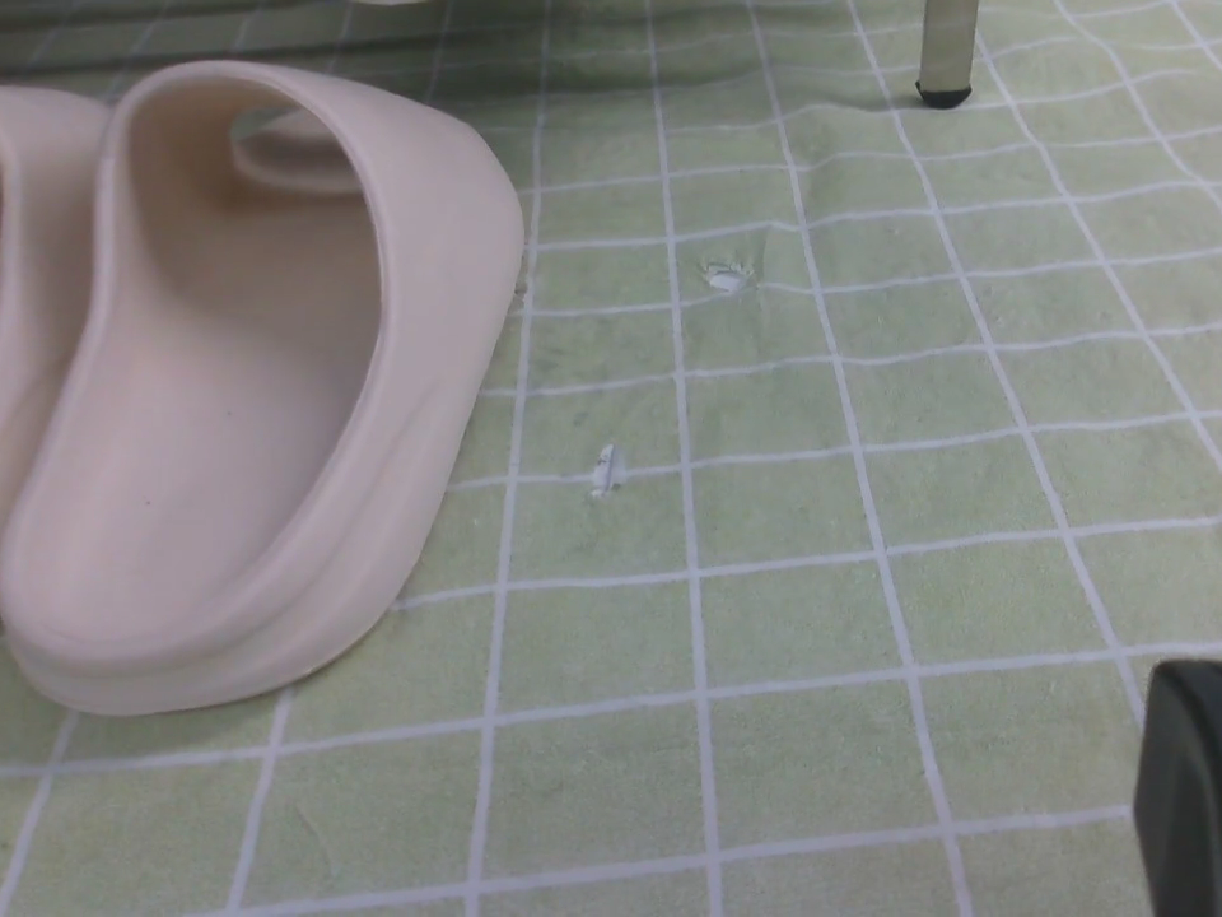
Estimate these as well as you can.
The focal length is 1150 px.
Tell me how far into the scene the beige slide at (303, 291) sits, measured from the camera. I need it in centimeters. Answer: Estimated at 37.2cm.
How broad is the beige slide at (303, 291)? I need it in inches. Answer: 4.0in or so.
